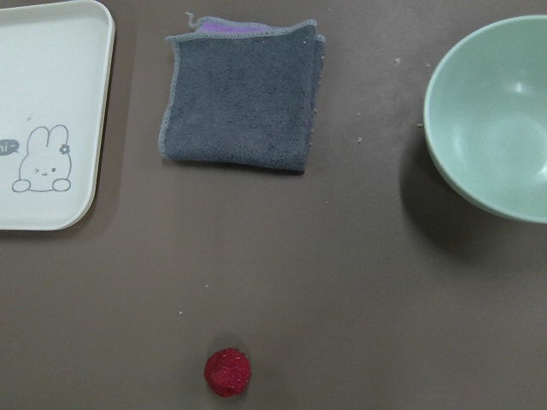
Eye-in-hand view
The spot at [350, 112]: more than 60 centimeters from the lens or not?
no
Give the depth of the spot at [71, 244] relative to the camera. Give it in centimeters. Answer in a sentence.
The distance from the camera to the spot at [71, 244] is 33.7 centimeters.
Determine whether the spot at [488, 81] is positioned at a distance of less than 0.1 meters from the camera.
no
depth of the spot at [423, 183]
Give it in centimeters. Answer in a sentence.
Relative to the camera, the spot at [423, 183] sits at a depth of 29.5 centimeters.
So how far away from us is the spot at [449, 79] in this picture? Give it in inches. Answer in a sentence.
The distance between the lens and the spot at [449, 79] is 10.3 inches.
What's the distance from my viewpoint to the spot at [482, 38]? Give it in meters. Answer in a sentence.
Seen from the camera, the spot at [482, 38] lies at a depth of 0.257 meters.
